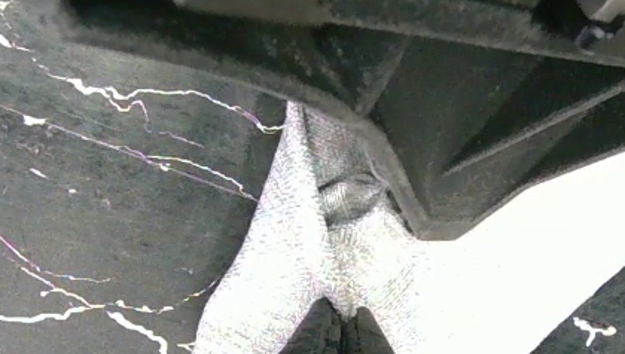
1. Report the depth value at the spot at pixel [267, 116]. Reply in plain English.
Looks like 15.8 cm.
2. I'm checking: the spot at pixel [240, 168] further than 7 cm from the camera?
Yes.
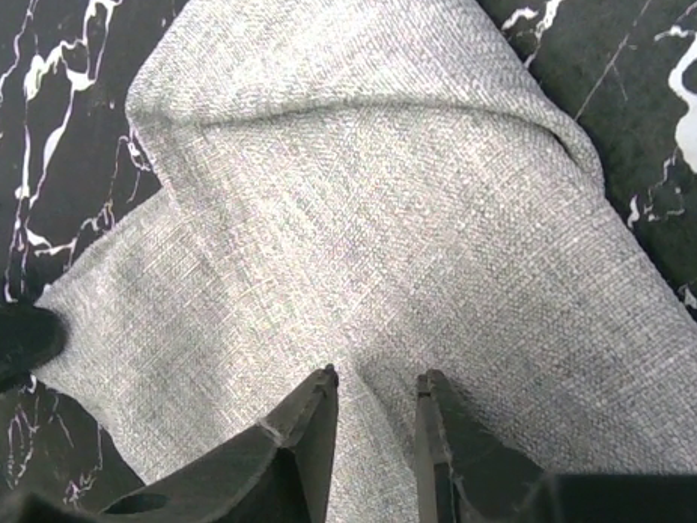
3. Report the depth value at the spot at pixel [77, 336]. Reply in plain English.
Looks like 19.5 cm.
4. I'm checking: the spot at pixel [607, 293] further than 20 cm from the camera?
No.
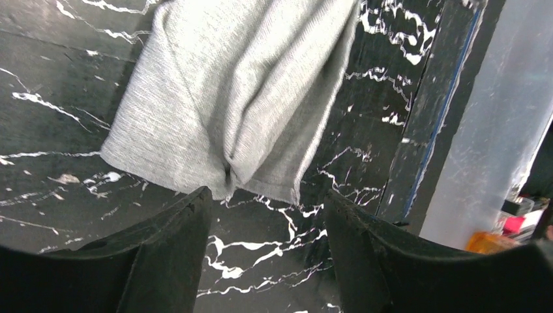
5. Report the depth value at the spot at pixel [370, 107]. Reply in plain English.
Looks like 27.3 cm.
6. I'm checking: the spot at pixel [531, 135] further than 40 cm from the camera?
Yes.
